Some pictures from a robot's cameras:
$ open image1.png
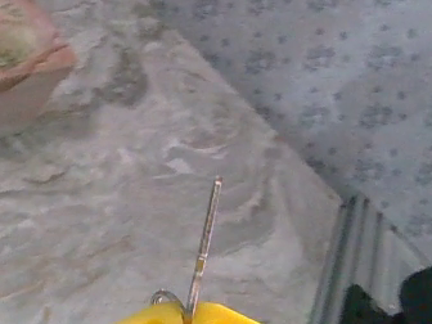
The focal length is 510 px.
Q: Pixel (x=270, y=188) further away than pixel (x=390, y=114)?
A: No
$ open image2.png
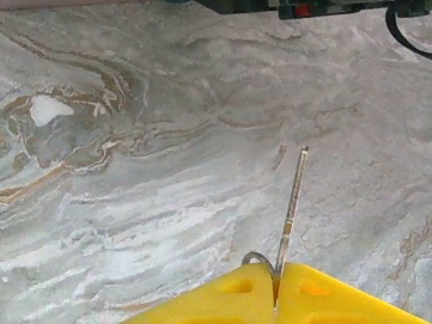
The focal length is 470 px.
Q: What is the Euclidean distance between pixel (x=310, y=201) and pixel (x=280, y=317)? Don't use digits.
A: Twenty-five centimetres
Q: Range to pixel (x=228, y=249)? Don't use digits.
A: Twenty-eight centimetres
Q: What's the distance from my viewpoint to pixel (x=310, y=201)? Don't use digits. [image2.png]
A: Thirty-two centimetres
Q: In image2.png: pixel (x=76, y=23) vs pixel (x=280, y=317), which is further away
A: Pixel (x=76, y=23)
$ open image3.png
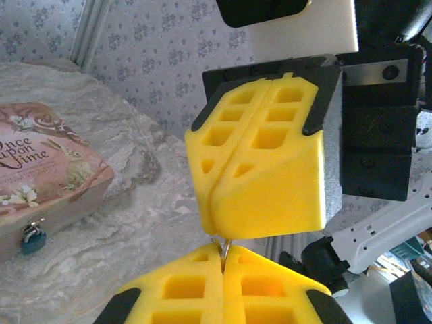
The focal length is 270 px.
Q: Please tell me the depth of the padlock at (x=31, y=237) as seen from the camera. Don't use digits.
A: Thirty-one centimetres
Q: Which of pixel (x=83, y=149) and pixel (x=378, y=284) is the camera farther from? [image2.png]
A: Pixel (x=378, y=284)
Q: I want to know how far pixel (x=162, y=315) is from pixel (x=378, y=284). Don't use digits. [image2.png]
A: Twenty-seven centimetres
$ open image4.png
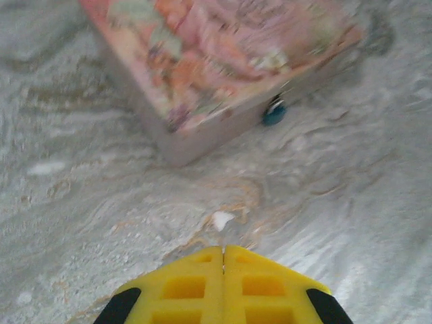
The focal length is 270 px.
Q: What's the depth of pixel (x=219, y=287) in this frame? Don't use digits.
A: Six centimetres
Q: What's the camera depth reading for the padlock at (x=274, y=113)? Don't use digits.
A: Twenty-eight centimetres
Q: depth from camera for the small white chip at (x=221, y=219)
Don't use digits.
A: Twenty-seven centimetres
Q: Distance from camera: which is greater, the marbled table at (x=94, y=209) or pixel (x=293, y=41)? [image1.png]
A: Pixel (x=293, y=41)
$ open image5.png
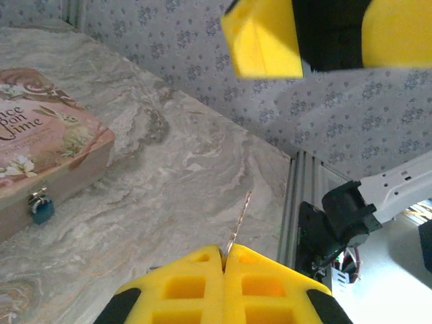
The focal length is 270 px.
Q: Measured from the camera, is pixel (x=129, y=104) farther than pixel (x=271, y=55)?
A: Yes
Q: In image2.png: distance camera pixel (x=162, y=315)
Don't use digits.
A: Seven centimetres
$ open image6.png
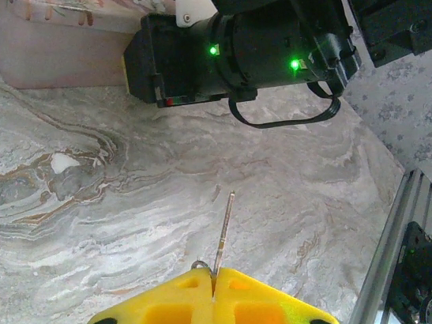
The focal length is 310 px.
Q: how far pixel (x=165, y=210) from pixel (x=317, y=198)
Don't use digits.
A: Twenty-three centimetres
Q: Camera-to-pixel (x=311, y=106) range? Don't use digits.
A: Fifty-six centimetres
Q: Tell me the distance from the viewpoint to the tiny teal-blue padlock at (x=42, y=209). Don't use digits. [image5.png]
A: Thirty-one centimetres
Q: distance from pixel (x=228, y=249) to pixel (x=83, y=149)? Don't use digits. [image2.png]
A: Ten centimetres
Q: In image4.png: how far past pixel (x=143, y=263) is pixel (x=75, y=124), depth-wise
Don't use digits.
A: Four centimetres
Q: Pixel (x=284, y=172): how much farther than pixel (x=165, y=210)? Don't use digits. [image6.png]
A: Thirteen centimetres
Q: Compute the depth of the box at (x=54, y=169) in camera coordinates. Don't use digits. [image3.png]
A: Thirty-four centimetres
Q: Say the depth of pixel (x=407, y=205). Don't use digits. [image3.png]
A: Thirty-nine centimetres
